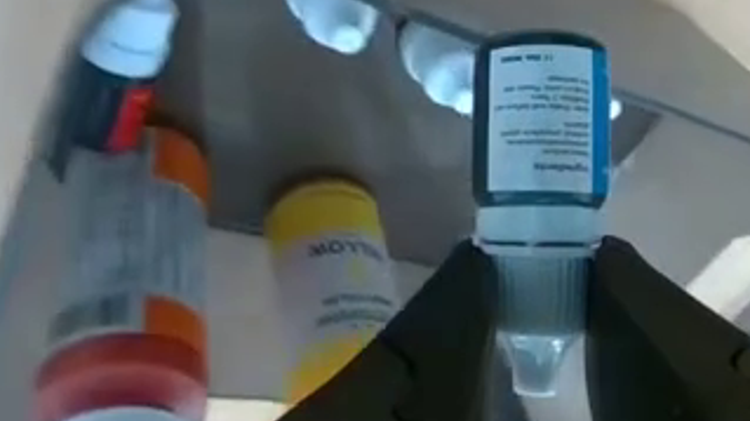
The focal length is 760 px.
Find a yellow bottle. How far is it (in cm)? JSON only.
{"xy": [332, 271], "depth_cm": 20.9}
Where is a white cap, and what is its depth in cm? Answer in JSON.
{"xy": [128, 41], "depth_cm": 16.6}
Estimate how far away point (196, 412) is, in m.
0.160
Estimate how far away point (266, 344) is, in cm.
22.3
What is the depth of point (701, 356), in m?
0.069
